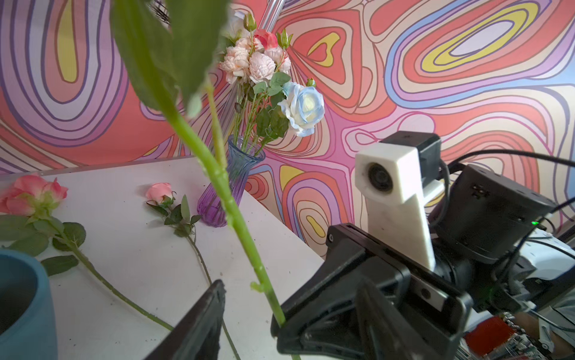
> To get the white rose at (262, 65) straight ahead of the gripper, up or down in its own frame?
Up
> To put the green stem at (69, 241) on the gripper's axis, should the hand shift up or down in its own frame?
Down
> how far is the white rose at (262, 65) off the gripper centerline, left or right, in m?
Left: 0.052 metres
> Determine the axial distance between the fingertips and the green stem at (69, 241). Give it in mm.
Roughly 193 millimetres
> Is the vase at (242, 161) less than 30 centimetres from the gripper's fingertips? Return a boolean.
False
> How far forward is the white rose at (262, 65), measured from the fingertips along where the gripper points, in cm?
Roughly 42.1 centimetres
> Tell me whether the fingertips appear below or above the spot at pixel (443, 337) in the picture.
Above
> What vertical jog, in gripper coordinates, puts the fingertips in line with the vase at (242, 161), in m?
Down: 0.095 metres
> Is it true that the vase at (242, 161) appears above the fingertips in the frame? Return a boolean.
True
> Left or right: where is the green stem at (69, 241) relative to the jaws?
Left
